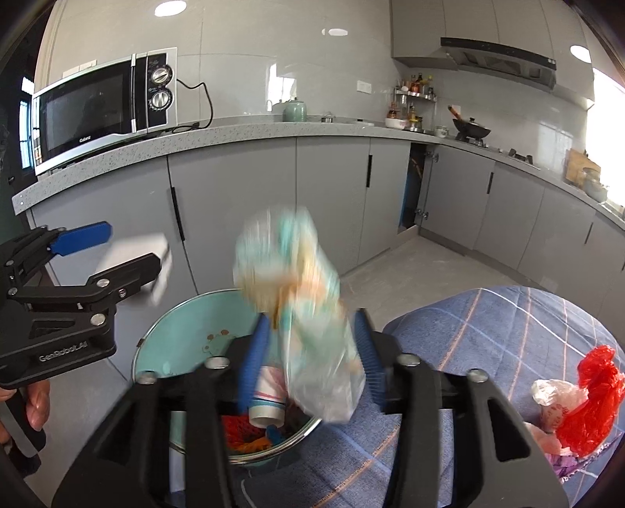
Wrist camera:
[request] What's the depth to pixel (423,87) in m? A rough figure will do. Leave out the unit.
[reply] 1.6
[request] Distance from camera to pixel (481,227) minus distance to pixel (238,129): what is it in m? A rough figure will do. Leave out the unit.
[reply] 0.8
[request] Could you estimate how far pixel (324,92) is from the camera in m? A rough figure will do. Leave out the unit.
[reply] 1.3
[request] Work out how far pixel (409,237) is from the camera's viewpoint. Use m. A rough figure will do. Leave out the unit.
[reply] 1.7
